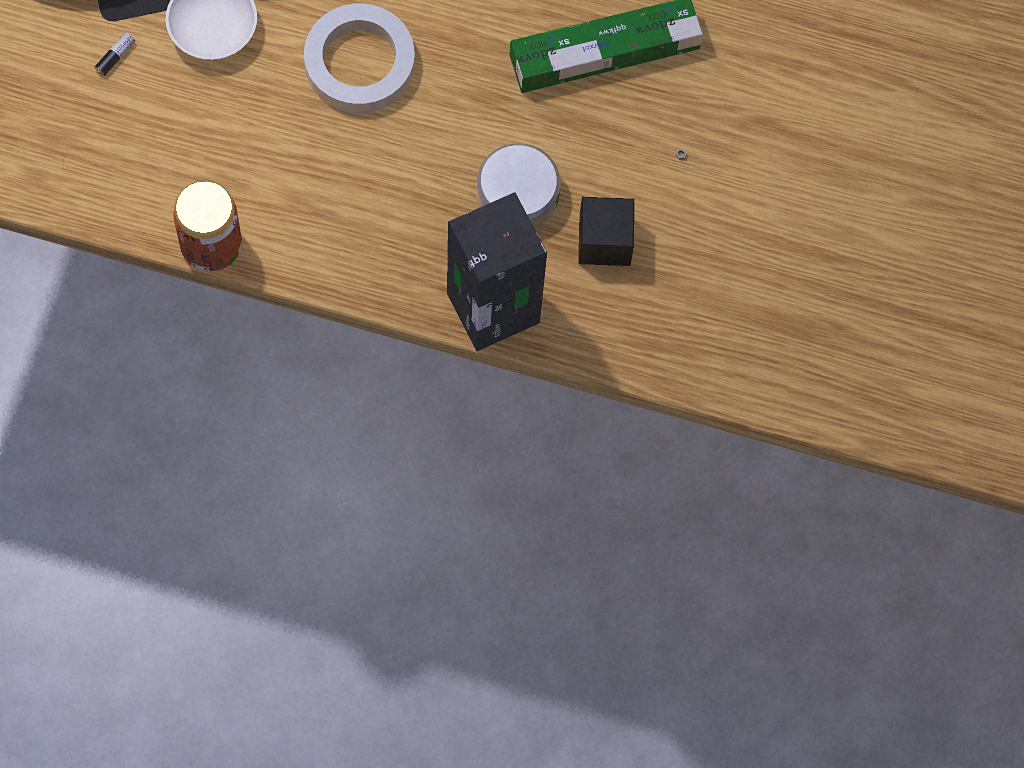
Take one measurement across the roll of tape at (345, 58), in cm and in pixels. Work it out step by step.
Physical size ≈ 11.2 cm
Opposite edges: (304, 61), (413, 55)
Size in the image = √((413 - 304)² + (61 - 55)²) = 109 px
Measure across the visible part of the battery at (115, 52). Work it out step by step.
Physical size ≈ 5.1 cm
Opposite edges: (98, 72), (130, 36)
Size in the image = √((130 - 98)² + (72 - 36)²) = 48 px
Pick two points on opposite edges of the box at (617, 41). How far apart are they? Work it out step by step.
Physical size ≈ 20.0 cm
Opposite edges: (513, 67), (698, 21)
Size in the image = √((698 - 513)² + (67 - 21)²) = 191 px
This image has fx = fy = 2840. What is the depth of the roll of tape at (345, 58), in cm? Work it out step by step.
Depth = focal length · physical size / size in the image = 2840 · 11.2 / 109 = 291.8 cm
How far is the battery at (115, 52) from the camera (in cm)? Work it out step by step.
Depth = focal length · physical size / size in the image = 2840 · 5.1 / 48 = 301.7 cm
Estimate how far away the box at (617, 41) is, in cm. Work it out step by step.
Depth = focal length · physical size / size in the image = 2840 · 20.0 / 191 = 297.4 cm
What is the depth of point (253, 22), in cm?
294.5
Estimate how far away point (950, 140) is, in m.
2.950
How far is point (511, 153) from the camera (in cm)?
289.3
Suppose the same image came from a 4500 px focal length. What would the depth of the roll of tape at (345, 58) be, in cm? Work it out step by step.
Depth = focal length · physical size / size in the image = 4500 · 11.2 / 109 = 462.4 cm
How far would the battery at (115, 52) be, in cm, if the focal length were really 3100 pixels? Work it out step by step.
Depth = focal length · physical size / size in the image = 3100 · 5.1 / 48 = 329.4 cm
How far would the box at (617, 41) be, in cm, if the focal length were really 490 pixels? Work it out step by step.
Depth = focal length · physical size / size in the image = 490 · 20.0 / 191 = 51.3 cm
